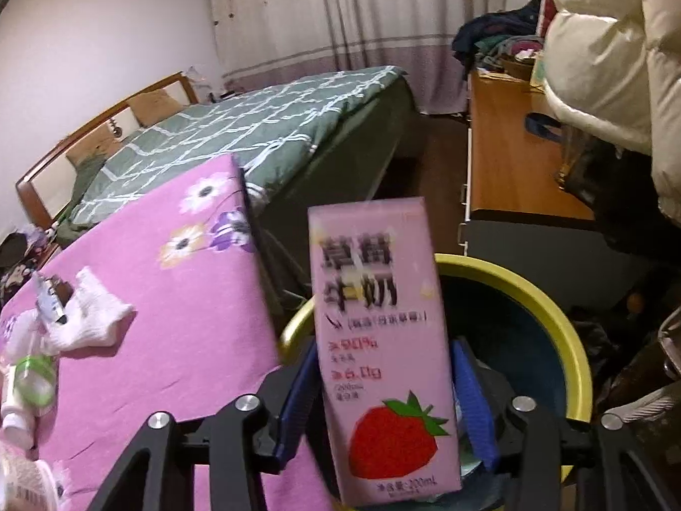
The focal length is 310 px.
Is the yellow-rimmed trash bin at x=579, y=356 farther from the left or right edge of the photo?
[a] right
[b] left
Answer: [b]
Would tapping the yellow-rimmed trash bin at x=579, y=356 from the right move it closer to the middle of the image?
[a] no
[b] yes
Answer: [b]
